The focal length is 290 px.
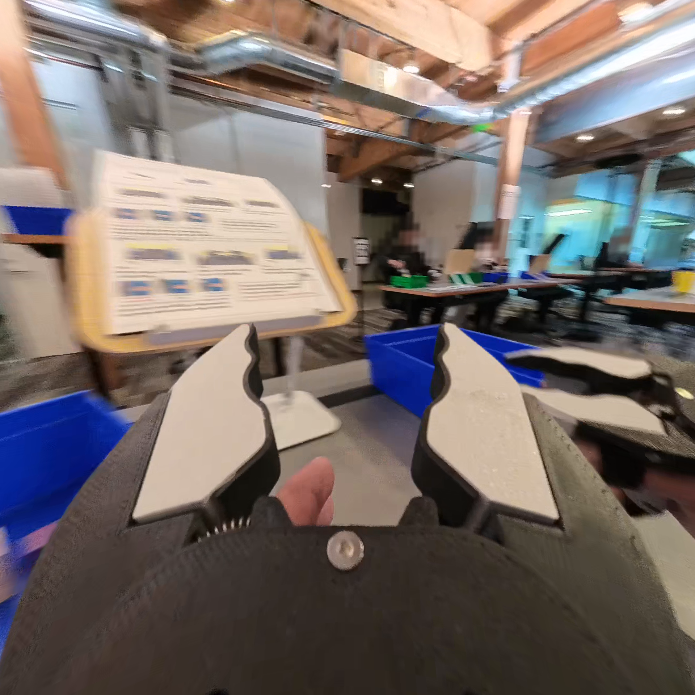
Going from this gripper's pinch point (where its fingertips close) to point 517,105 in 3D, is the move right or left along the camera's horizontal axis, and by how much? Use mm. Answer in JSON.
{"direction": "right", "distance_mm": 2000}

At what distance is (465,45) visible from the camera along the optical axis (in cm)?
320.0

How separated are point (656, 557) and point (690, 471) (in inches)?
6.32

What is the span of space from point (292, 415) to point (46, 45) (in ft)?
13.17

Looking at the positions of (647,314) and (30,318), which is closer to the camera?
(647,314)

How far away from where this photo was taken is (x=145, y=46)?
7.027ft

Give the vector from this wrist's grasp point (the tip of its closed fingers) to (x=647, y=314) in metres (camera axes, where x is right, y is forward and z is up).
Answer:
(1.419, 1.239, 0.145)

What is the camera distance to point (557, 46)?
3.26 m

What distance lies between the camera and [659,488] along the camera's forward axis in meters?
0.18

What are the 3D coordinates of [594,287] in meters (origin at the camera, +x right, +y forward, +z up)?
(2.889, 3.414, 0.701)

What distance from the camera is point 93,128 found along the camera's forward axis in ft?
9.27

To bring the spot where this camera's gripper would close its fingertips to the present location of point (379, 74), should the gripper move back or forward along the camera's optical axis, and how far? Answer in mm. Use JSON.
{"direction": "forward", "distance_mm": 2859}

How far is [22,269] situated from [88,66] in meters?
2.01

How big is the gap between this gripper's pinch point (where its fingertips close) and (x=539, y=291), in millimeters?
3725

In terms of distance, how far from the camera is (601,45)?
271.9 cm

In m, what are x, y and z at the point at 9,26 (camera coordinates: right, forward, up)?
(-1.887, 1.627, 1.788)

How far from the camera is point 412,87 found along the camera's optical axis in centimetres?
323.2

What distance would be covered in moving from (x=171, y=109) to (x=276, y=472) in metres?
4.96

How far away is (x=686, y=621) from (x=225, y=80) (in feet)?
14.68

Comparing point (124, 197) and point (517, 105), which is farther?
point (517, 105)

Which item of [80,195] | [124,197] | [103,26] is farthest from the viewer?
[80,195]

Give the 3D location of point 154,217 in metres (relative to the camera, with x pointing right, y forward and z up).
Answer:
(-0.272, 0.411, 0.183)

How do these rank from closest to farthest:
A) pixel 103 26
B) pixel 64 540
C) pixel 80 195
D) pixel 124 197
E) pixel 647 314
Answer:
pixel 64 540, pixel 124 197, pixel 647 314, pixel 103 26, pixel 80 195

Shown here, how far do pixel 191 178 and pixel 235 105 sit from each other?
14.472ft

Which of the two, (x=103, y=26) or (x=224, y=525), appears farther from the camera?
(x=103, y=26)

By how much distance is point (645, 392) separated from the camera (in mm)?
215

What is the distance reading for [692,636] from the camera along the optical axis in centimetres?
19.5
